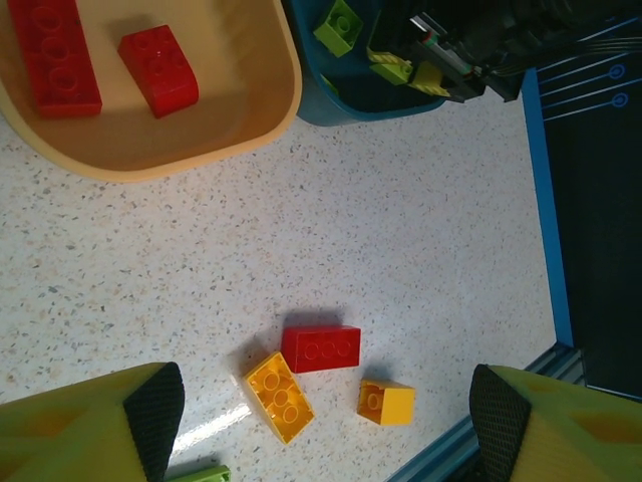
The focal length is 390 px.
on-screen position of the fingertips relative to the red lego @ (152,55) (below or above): below
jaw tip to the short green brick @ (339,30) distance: 31.7 centimeters
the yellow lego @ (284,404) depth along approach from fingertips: 13.5 centimeters
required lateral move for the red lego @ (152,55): left
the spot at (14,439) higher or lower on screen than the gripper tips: lower
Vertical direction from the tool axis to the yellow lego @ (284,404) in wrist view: down
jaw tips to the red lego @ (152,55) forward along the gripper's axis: 19.8 centimeters
